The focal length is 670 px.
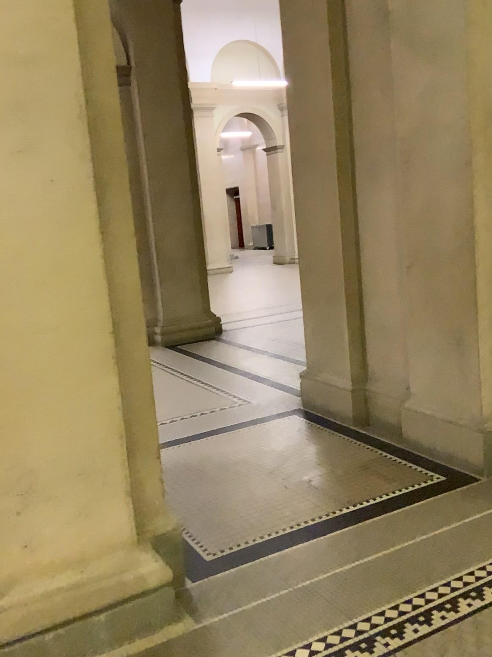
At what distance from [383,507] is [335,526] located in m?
0.29

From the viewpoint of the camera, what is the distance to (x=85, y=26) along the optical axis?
2287mm

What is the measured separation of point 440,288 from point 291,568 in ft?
5.48

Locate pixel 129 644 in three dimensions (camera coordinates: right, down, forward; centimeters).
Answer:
(-40, 108, 233)

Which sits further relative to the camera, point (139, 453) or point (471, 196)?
point (471, 196)

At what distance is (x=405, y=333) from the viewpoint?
397 centimetres

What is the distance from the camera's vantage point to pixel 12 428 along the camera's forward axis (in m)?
2.21

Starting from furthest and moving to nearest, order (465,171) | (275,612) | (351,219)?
(351,219), (465,171), (275,612)

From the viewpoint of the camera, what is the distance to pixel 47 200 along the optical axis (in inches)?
85.6

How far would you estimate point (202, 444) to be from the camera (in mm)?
4237

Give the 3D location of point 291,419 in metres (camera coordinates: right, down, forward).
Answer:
(0.31, 0.62, 4.64)

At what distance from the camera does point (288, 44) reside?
175 inches

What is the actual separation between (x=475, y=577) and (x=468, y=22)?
2462 mm

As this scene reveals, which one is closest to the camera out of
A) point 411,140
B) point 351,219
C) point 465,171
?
point 465,171

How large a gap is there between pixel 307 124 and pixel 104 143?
2.28m

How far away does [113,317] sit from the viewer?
233 centimetres

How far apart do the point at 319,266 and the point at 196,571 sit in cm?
226

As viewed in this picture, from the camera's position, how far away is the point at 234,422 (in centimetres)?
461

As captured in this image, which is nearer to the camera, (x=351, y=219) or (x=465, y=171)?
(x=465, y=171)

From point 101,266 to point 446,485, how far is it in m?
2.09

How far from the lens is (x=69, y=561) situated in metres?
2.33

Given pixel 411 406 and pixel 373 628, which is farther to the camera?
pixel 411 406

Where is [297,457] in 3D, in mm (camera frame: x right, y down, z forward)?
(300, 745, 3934)
